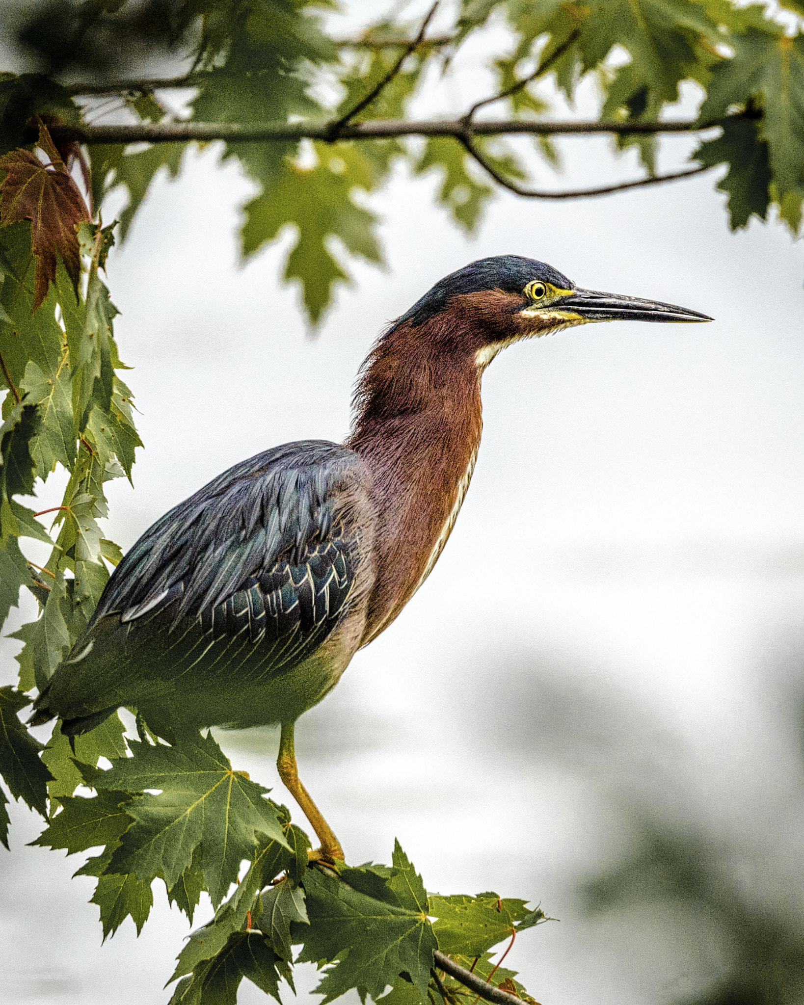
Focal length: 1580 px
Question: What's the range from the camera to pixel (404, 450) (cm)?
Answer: 67.7

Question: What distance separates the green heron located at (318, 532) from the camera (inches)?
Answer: 26.1

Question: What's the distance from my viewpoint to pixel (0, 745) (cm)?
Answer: 63.9

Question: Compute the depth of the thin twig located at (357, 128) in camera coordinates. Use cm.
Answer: 69.2

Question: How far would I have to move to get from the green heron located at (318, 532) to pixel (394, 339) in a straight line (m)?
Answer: 0.093

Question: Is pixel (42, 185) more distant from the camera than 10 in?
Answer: yes

